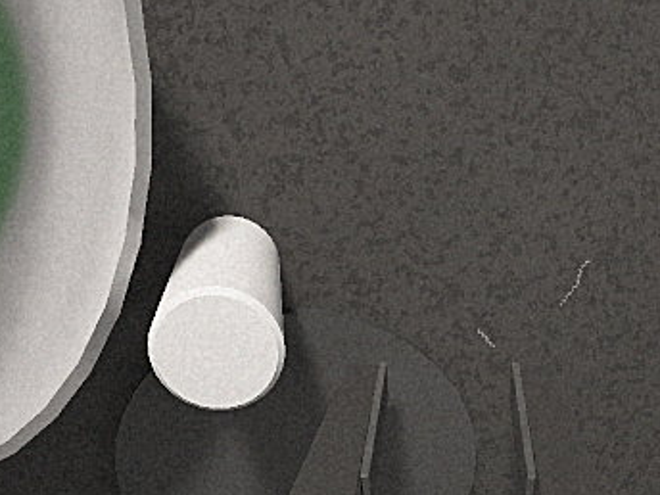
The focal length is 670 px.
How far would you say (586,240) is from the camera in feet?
0.56

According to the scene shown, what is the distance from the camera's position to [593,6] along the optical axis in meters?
0.15

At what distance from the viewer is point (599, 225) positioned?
0.553ft

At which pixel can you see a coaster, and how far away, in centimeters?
[256,453], 17.4 centimeters

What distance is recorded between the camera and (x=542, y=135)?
160 millimetres

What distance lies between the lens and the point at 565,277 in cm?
17.2

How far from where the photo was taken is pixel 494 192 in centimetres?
16.3

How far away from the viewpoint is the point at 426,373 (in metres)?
0.17

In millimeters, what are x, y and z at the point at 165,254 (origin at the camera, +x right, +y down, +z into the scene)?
(-40, 2, 161)

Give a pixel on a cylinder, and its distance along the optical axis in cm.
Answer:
(221, 317), 11.4 cm

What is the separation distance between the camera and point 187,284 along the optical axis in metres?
0.12
